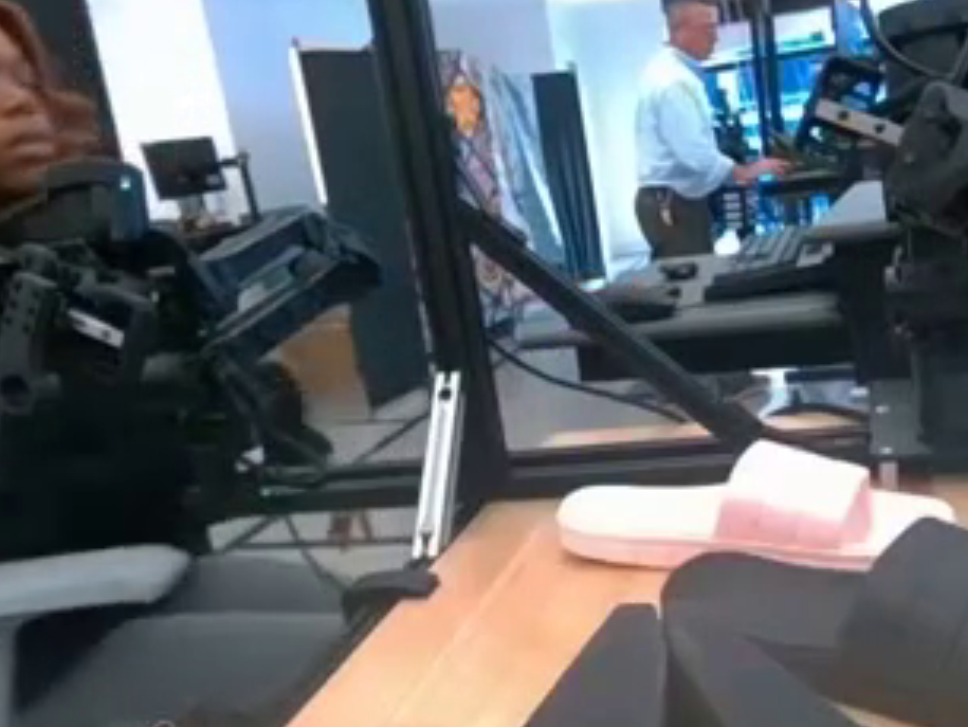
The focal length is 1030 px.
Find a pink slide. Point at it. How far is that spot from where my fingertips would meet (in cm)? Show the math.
Where the fingertips would meet: at (670, 634), depth ≈ 10.9 cm
Pink slide: at (795, 512), depth ≈ 58.6 cm
Forward = object depth - fingertip depth = 58.6 - 10.9 = 47.7 cm
Right of the fingertips ≈ 11.7 cm
Down from the fingertips ≈ 1.2 cm
Straight-line distance = √(forward² + right² + down²) = √(47.7² + 11.7² + 1.2²) = 49.1 cm
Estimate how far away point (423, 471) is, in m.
0.751
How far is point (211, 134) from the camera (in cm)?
381.8
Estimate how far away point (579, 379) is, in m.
0.907
